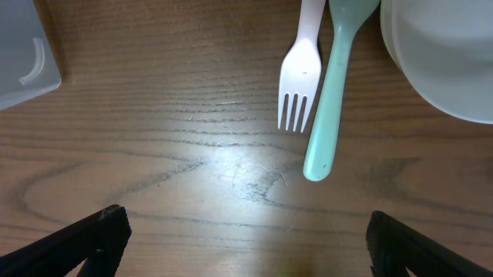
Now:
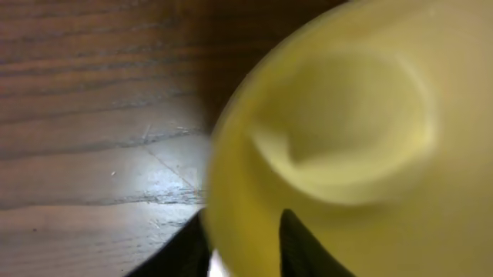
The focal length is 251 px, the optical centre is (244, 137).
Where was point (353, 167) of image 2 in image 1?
out of view
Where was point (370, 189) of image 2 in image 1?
out of view
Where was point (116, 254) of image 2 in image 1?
out of view
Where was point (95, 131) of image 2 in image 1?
out of view
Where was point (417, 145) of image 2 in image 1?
out of view
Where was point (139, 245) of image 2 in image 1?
out of view
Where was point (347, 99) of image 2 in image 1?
out of view
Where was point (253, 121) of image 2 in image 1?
out of view
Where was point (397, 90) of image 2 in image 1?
out of view
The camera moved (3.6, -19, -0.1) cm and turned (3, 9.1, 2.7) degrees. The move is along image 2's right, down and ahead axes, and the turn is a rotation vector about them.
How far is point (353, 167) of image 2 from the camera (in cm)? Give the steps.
Match in image 1: out of view, so can't triangulate
Depth: about 11.3 cm
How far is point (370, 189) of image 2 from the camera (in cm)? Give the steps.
Match in image 1: out of view, so can't triangulate
Depth: about 11.6 cm
